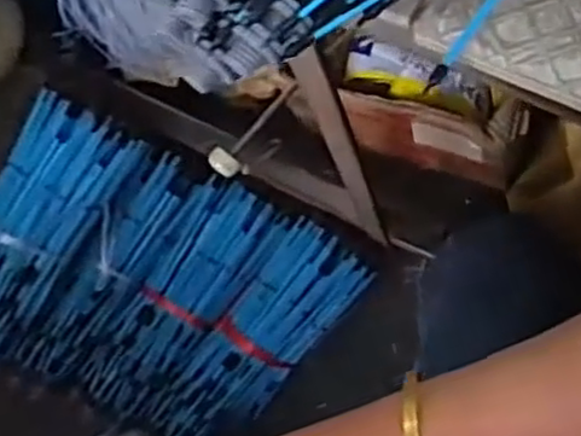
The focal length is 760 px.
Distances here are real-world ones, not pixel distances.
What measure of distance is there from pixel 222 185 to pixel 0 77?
13.70 inches

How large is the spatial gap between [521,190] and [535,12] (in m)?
0.846

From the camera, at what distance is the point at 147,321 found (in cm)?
112.5

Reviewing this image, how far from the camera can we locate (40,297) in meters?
1.115

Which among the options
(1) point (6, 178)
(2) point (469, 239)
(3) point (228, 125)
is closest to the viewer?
(2) point (469, 239)

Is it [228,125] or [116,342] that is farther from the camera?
[228,125]

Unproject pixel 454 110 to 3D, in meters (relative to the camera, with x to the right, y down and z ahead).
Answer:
(0.214, -0.141, 0.976)

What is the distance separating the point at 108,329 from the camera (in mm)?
1157

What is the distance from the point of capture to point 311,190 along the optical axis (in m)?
1.107

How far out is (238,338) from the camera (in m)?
1.081

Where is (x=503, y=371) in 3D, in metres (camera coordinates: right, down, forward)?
(0.077, 0.056, 0.271)

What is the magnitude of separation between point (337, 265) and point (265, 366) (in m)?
0.164

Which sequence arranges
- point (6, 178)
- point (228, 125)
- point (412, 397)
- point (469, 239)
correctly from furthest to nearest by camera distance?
point (228, 125)
point (6, 178)
point (469, 239)
point (412, 397)

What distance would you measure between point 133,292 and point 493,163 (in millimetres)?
529

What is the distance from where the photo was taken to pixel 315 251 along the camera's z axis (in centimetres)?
109.9

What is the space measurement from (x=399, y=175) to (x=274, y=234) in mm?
276

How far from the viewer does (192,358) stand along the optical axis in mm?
1106

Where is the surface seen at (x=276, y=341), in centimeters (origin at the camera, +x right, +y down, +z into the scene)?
(-1.1, 16.7, 109.1)

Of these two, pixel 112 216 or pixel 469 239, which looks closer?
pixel 469 239

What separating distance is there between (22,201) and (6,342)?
0.629 ft

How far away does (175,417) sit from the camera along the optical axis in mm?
1094

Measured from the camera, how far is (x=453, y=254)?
0.561 m
